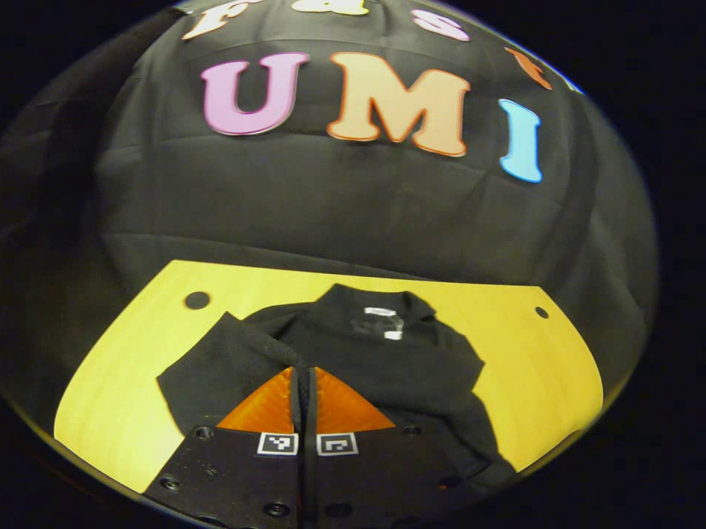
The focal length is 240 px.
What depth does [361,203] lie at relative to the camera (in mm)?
541

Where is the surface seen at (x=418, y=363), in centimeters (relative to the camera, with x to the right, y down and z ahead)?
(9.5, 15.0, 28.4)

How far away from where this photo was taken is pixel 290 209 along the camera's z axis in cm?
54.2

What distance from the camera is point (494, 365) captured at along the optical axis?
0.316m

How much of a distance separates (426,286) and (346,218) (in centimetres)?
26.6

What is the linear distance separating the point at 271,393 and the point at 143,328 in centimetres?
33.0

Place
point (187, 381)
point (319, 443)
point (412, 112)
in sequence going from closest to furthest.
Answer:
point (319, 443) → point (187, 381) → point (412, 112)

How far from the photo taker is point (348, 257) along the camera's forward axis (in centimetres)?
60.7

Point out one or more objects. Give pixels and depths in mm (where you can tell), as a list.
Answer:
- black garment (396, 360): 288 mm
- wooden table (543, 366)

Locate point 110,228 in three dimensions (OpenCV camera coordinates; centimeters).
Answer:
(-75.1, -14.2, 42.2)

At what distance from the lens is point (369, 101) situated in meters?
0.404

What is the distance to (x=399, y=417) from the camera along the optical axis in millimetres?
207

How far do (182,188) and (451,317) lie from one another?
76.1 centimetres

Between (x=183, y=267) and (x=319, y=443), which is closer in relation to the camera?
(x=319, y=443)

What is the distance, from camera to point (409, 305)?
1.304 ft

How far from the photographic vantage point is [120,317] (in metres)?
0.238

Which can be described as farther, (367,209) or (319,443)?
(367,209)

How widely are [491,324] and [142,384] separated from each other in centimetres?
61.2
